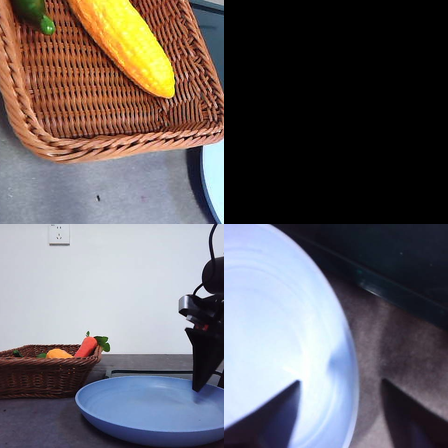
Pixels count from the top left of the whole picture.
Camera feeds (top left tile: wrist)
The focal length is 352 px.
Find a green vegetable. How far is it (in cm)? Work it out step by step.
Location: (29, 1)
Endpoints: (15, 10), (44, 1)
Size in pixels = √((44 − 15)² + (10 − 1)²) = 30 px
Actual size ≈ 2.4 cm
Distance = focal length × actual size ÷ size in pixels = 352 × 2.4 ÷ 30 = 28.2 cm
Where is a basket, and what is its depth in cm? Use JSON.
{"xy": [127, 137], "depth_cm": 26.0}
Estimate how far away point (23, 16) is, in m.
0.288
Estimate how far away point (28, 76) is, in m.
0.292
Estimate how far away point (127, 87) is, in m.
0.343
